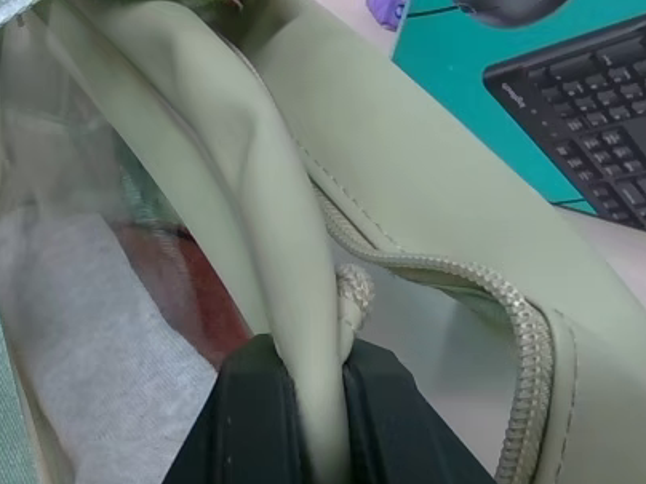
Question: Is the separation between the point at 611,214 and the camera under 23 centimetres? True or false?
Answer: false

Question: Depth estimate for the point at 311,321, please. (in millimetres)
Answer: 81 millimetres

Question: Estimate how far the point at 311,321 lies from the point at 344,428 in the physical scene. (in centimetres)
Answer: 1.5 centimetres

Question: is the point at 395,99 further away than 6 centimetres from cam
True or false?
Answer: true

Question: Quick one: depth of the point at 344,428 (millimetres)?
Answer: 73 millimetres

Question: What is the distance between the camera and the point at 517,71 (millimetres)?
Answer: 357 millimetres

